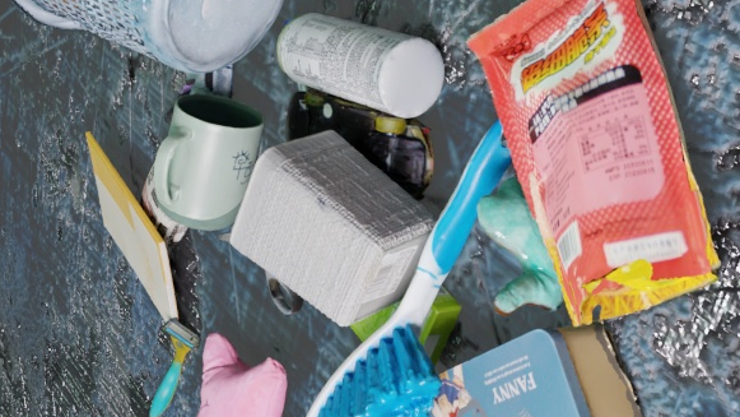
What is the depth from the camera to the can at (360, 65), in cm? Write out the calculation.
Edges: (276, 45), (443, 85)
Real span across the line of sight ≈ 13.0 cm
Span in the image = √((443 - 276)² + (85 - 45)²) = 172 px
Focal length ≈ 1170 px
Depth = focal length · real span / span in the image = 1170 · 13.0 / 172 = 88.4 cm
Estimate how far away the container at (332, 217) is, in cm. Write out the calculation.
Edges: (255, 165), (404, 290)
Real span across the line of sight ≈ 14.0 cm
Span in the image = √((404 - 255)² + (290 - 165)²) = 194 px
Depth = focal length · real span / span in the image = 1170 · 14.0 / 194 = 84.4 cm
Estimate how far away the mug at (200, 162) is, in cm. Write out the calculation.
Edges: (227, 97), (183, 225)
Real span across the line of sight ≈ 12.2 cm
Span in the image = √((227 - 183)² + (225 - 97)²) = 135 px
Depth = focal length · real span / span in the image = 1170 · 12.2 / 135 = 105.7 cm
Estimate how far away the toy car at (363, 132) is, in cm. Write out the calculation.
Edges: (289, 101), (433, 168)
Real span across the line of sight ≈ 12.3 cm
Span in the image = √((433 - 289)² + (168 - 101)²) = 159 px
Depth = focal length · real span / span in the image = 1170 · 12.3 / 159 = 90.5 cm
